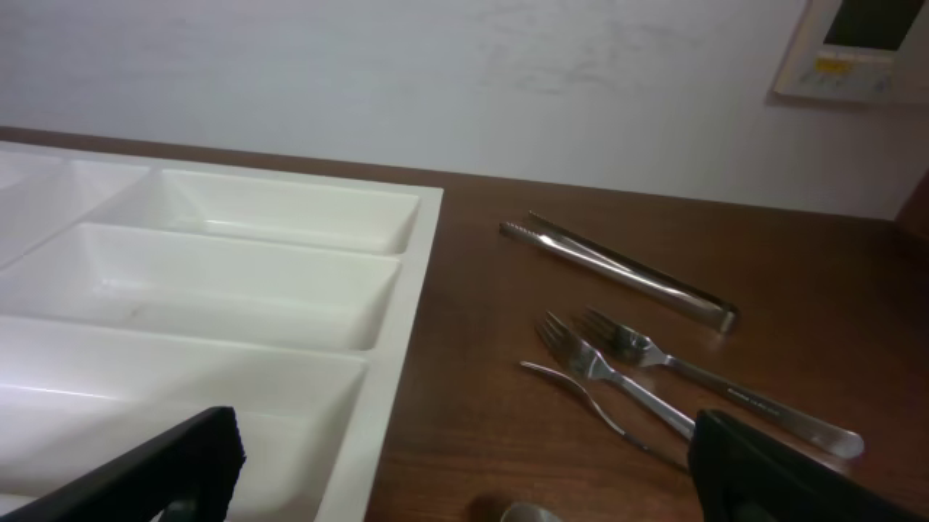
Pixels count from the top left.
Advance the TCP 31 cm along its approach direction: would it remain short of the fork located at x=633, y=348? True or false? False.
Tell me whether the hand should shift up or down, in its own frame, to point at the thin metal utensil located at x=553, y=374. Move the gripper down.
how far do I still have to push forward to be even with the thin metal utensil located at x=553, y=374 19.1 cm more.
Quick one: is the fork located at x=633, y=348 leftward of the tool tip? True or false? False.
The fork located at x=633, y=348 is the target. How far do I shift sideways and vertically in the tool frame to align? Shift 12.4 cm right and 12.9 cm down.
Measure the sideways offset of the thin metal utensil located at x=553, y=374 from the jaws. I'd say 6.3 cm right.
